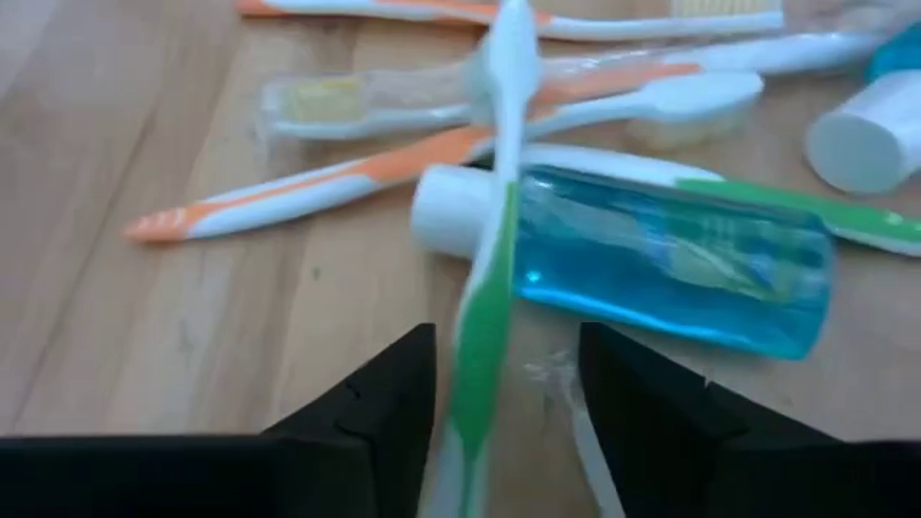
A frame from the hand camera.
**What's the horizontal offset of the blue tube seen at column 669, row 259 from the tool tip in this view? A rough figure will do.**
3 centimeters to the right, approximately.

